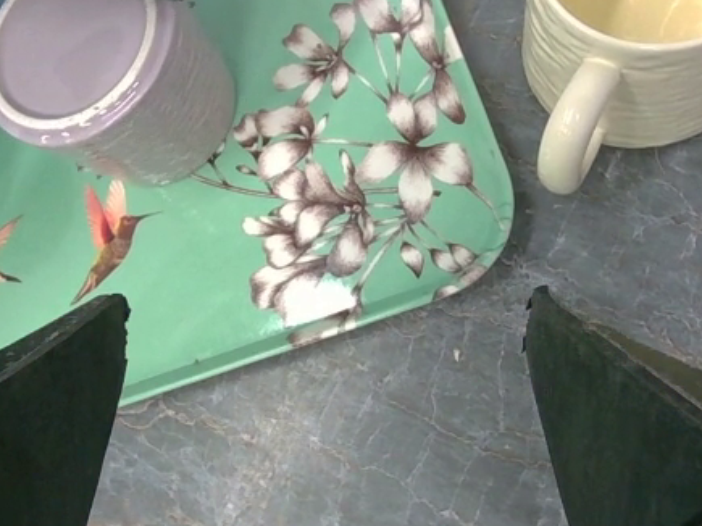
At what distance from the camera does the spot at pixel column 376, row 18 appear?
36.3 cm
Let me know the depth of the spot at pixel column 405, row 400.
32.3 cm
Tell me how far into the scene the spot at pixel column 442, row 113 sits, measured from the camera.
34.3 cm
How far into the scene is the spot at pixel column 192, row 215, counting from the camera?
36.7 cm
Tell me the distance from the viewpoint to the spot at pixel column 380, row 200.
34.2 cm
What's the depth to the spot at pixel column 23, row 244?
39.2 cm
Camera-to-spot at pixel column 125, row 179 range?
36.2 cm
